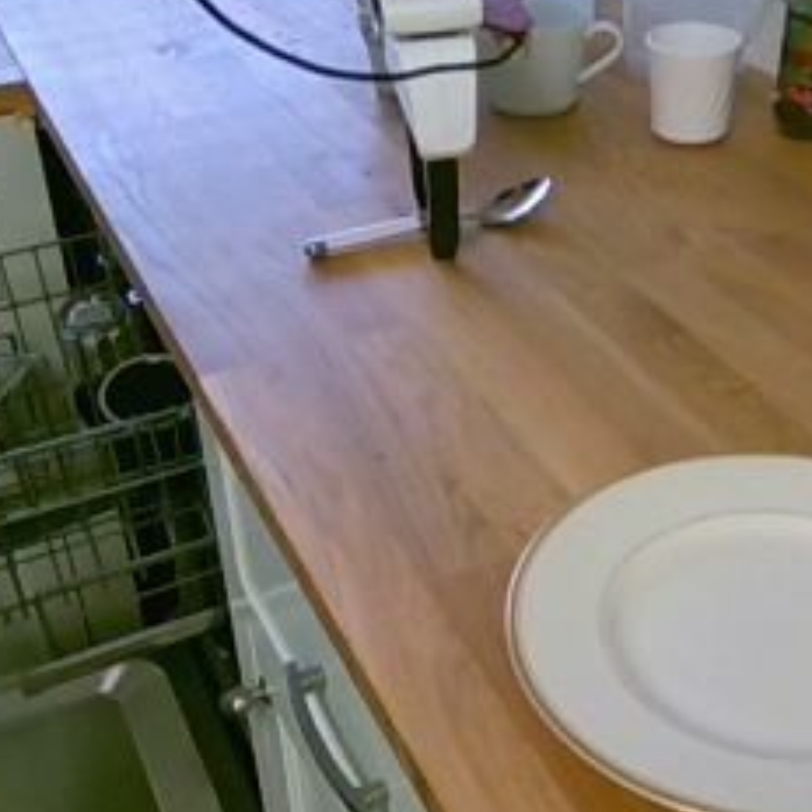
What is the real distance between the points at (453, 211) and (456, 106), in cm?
10.2
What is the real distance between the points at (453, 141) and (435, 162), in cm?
4.9
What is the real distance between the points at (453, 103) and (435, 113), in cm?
1.3
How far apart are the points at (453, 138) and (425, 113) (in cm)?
2.4
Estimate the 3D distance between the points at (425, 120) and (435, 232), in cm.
11.2
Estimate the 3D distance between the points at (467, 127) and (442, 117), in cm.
1.7
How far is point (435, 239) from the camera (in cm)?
96.5
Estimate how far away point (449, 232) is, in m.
0.963
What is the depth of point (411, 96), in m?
0.859
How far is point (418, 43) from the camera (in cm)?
85.6
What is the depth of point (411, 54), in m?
0.853
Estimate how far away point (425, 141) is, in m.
0.873
